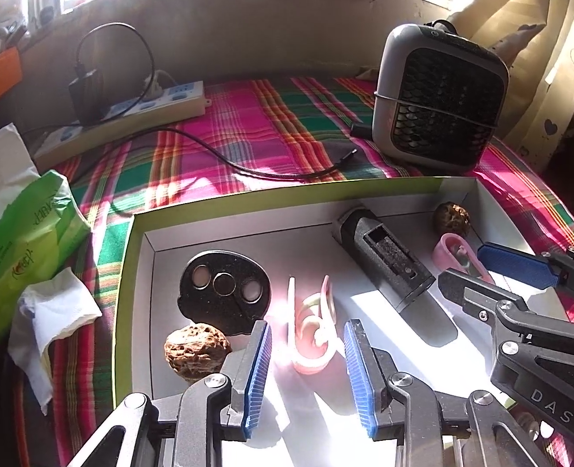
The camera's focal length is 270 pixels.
From the viewpoint of this photo, the pink clip seen at (458, 251) is 14.9 centimetres away.
In camera coordinates, the surface at (507, 179) has a depth of 24.6 centimetres.
The distance of the surface at (469, 183) from the pink clip seen at (458, 251) is about 6.4 centimetres.
When the surface at (370, 447) and the surface at (312, 143) are compared by camera distance, the farther is the surface at (312, 143).
Ranking the surface at (469, 183) and the surface at (215, 75) by depth, the farther comes out as the surface at (215, 75).
Between the surface at (359, 163) and the surface at (507, 179), the distance is 19.9 centimetres.
The range from the camera to the surface at (359, 163) is 23.2 centimetres.
